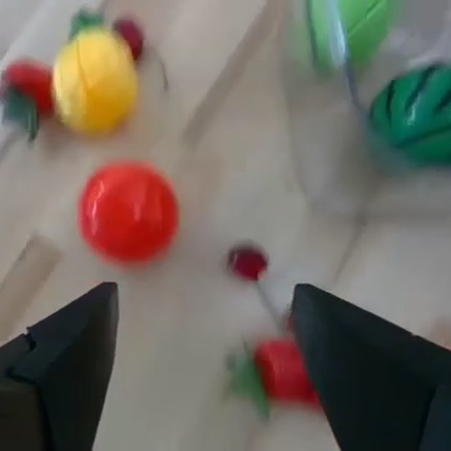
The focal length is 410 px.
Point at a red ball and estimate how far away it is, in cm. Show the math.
Location: (127, 212)
Opposite edges: (128, 162), (128, 262)
Size in the image = 262 - 162 = 100 px
Physical size ~ 5.2 cm
Depth = focal length * physical size / size in the image = 410 * 5.2 / 100 = 21.3 cm
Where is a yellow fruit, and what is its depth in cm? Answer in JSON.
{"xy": [94, 80], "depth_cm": 21.3}
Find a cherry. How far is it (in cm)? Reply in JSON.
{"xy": [248, 262], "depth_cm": 21.8}
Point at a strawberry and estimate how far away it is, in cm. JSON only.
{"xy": [282, 371], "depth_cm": 20.2}
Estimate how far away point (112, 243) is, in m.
0.202
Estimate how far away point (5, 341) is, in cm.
22.9
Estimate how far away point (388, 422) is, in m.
0.068
